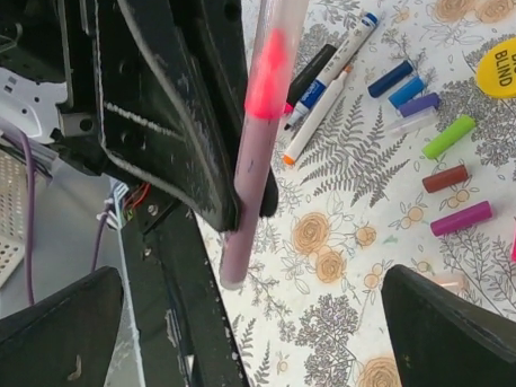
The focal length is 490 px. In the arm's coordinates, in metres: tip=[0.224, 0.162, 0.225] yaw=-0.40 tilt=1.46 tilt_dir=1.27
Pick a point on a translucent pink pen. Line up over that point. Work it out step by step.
Translucent pink pen: pixel (284, 2)
Where the gripper would land: (498, 386)
Gap right in the image ≈ 0.045 m, ignoring height (the point only appears left of the landing spot because of the viewpoint)
Gap up in the image ≈ 0.051 m
Image right, in the arm's axes = (cos(yaw), sin(yaw)) = (cos(-0.40), sin(-0.40)) = (0.921, -0.389)
Image up, in the arm's axes = (-sin(yaw), cos(yaw)) = (0.389, 0.921)
Move = gap right · image right + gap up · image up = 0.045 · (0.921, -0.389) + 0.051 · (0.389, 0.921) = (0.061, 0.029) m
New position = tip + move = (0.224, 0.162) + (0.061, 0.029) = (0.285, 0.191) m
Distance to move = √(0.061² + 0.029²) = 0.068 m
Already lined up (within 0.02 m)? 0.068 ≥ 0.02, so no
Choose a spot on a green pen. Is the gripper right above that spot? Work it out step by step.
Green pen: pixel (463, 123)
Where the gripper would land: (498, 386)
Gap right in the image ≈ 0.025 m, ignoring height (the point only appears left of the landing spot because of the viewpoint)
Gap up in the image ≈ 0.183 m
Image right, in the arm's axes = (cos(yaw), sin(yaw)) = (cos(-0.40), sin(-0.40)) = (0.921, -0.389)
Image up, in the arm's axes = (-sin(yaw), cos(yaw)) = (0.389, 0.921)
Move = gap right · image right + gap up · image up = 0.025 · (0.921, -0.389) + 0.183 · (0.389, 0.921) = (0.094, 0.159) m
New position = tip + move = (0.224, 0.162) + (0.094, 0.159) = (0.318, 0.321) m
Distance to move = √(0.094² + 0.159²) = 0.185 m
Lined up (within 0.02 m)? 0.185 ≥ 0.02, so no
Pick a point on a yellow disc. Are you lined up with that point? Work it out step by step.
Yellow disc: pixel (514, 64)
Where the gripper would land: (498, 386)
Gap right in the image ≈ 0.069 m
Gap up in the image ≈ 0.216 m
Image right, in the arm's axes = (cos(yaw), sin(yaw)) = (cos(-0.40), sin(-0.40)) = (0.921, -0.389)
Image up, in the arm's axes = (-sin(yaw), cos(yaw)) = (0.389, 0.921)
Move = gap right · image right + gap up · image up = 0.069 · (0.921, -0.389) + 0.216 · (0.389, 0.921) = (0.148, 0.172) m
New position = tip + move = (0.224, 0.162) + (0.148, 0.172) = (0.372, 0.334) m
Distance to move = √(0.148² + 0.172²) = 0.227 m
Lined up (within 0.02 m)? 0.227 ≥ 0.02, so no
